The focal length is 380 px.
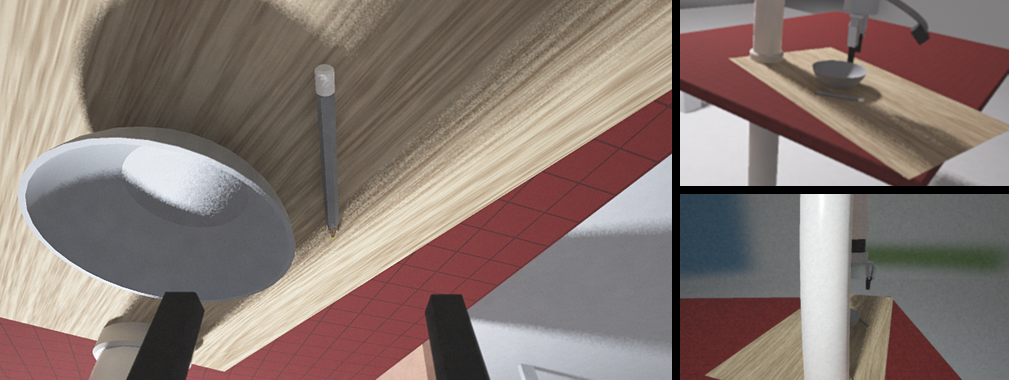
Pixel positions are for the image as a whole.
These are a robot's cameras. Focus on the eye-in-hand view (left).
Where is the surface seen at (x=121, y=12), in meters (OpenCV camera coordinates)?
(-0.086, -0.071, 0.152)

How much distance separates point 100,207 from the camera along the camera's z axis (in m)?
0.214

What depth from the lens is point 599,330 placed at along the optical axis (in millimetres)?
2248

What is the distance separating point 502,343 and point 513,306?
48.4cm

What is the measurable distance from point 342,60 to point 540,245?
0.193 meters

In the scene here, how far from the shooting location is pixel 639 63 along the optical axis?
16.6cm

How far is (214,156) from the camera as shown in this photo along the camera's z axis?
0.156m

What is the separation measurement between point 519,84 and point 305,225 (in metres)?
0.146

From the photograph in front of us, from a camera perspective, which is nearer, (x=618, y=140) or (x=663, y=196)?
(x=618, y=140)

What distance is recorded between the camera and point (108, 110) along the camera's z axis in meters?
0.185

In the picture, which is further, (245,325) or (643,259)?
(643,259)

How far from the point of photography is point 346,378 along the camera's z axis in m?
0.453

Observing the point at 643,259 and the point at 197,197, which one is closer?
the point at 197,197

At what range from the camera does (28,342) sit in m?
0.382

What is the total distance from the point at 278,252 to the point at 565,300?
223.4 cm

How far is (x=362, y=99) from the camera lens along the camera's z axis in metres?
0.180

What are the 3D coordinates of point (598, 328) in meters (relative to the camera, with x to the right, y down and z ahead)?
(1.544, 0.817, 2.233)
